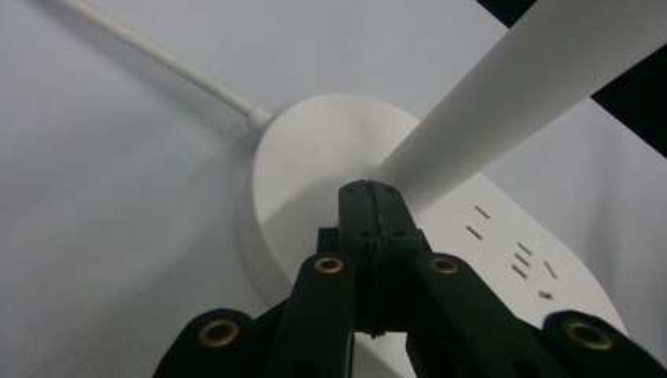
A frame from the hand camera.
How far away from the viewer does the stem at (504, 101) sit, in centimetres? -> 7.6cm.
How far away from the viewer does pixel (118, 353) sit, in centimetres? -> 9.9cm.
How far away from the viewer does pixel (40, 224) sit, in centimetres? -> 10.6cm.
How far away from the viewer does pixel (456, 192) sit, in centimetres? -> 14.4cm.
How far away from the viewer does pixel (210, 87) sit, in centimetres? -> 13.9cm.
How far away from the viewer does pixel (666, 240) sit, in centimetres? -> 25.9cm.
